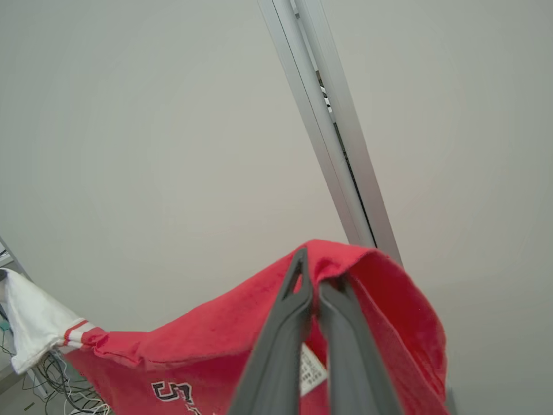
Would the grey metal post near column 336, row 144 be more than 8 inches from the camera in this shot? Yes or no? yes
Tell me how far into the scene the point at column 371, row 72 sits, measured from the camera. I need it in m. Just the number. 0.366
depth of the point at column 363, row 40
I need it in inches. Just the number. 14.1
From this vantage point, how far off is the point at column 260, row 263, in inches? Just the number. 21.8
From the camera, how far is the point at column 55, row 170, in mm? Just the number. 602
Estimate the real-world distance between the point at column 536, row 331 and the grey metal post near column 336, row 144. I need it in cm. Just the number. 40.7
